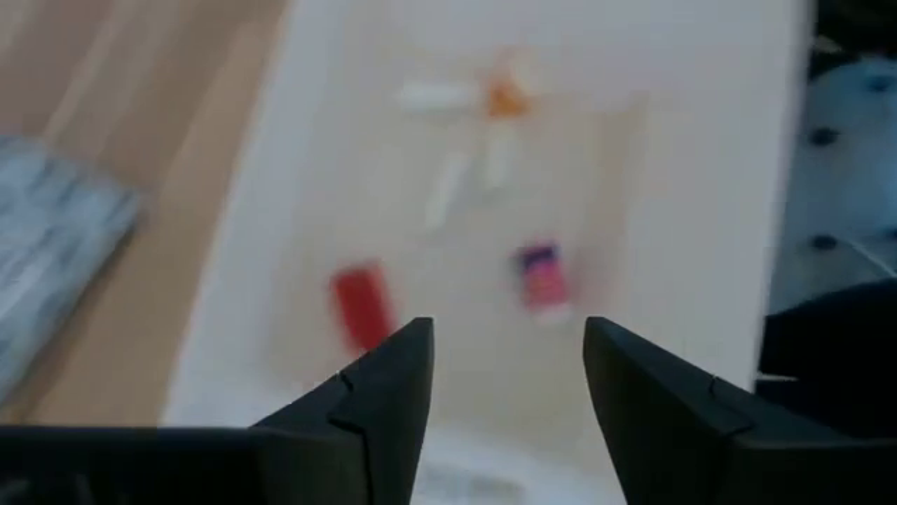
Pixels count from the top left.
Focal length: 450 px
If you extend the line from the orange cap at x=505, y=98 through the bottle at x=362, y=300 beyond the bottle at x=362, y=300, does it keep heading right or left horizontally?

left

Which way would a fan aimed from the pink-purple vial at the bottle at x=362, y=300 push the air, right or left as seen by the camera?

left

To nudge the pink-purple vial with the gripper, which way should the gripper head, right or left, from the camera's view?

right

Using the usual image convention with the origin at the top-left corner, which has a greater row index: the orange cap at x=505, y=98 or the bottle at x=362, y=300?

the bottle

